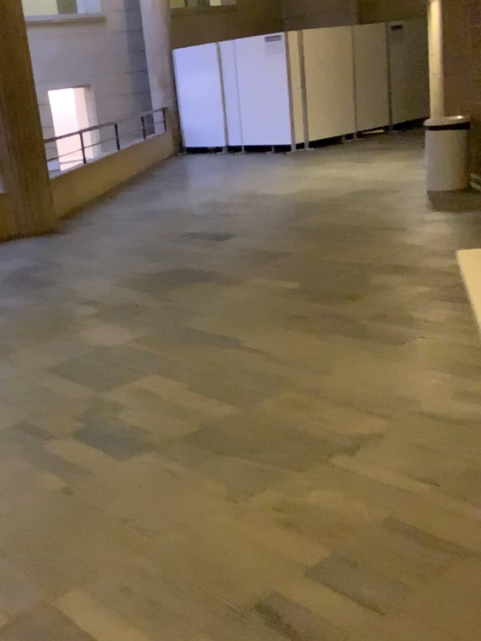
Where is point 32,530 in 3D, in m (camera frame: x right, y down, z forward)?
(-0.71, 0.72, 2.92)

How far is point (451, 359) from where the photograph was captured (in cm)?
424

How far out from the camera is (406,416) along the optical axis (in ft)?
11.9

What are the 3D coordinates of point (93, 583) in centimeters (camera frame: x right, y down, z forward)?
(-45, 80, 259)

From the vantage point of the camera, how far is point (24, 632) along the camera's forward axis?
2.37m

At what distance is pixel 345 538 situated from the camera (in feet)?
9.01

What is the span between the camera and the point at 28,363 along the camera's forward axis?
4.70 m

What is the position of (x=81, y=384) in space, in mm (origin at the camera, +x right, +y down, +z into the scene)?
(-803, 322, 4304)

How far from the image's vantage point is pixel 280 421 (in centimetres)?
369

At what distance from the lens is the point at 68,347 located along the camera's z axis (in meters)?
4.92

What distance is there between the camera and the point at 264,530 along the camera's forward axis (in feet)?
9.28

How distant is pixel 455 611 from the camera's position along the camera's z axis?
7.71 feet
